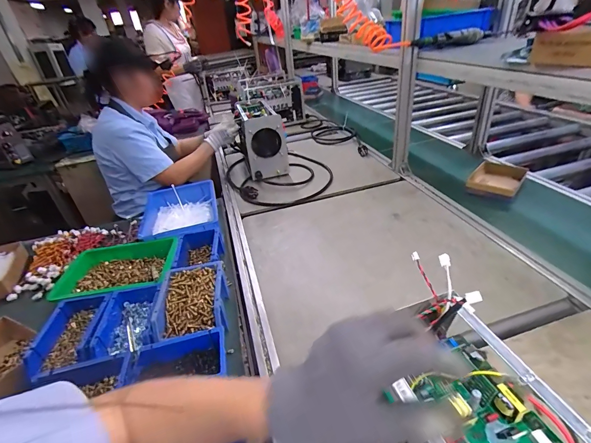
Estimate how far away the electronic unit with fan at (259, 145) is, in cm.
127.8
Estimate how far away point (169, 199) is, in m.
0.918
